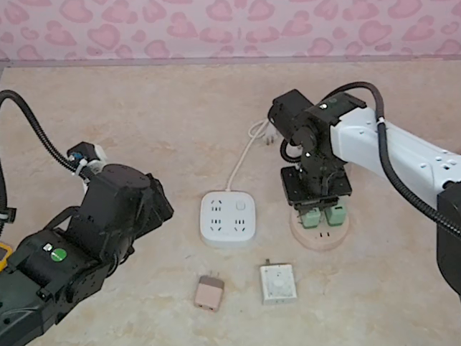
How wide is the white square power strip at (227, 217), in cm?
10.2
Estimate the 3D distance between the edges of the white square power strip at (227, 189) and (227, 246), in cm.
10.4
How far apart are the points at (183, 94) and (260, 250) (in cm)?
39.2
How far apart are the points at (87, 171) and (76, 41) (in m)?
0.618
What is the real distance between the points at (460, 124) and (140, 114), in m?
0.669
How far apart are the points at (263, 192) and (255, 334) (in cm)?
25.7
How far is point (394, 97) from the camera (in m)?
1.172
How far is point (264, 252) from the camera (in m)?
0.936
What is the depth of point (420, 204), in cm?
51.2
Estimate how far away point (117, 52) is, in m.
1.251
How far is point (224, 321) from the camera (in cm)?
86.7
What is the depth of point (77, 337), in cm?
85.6
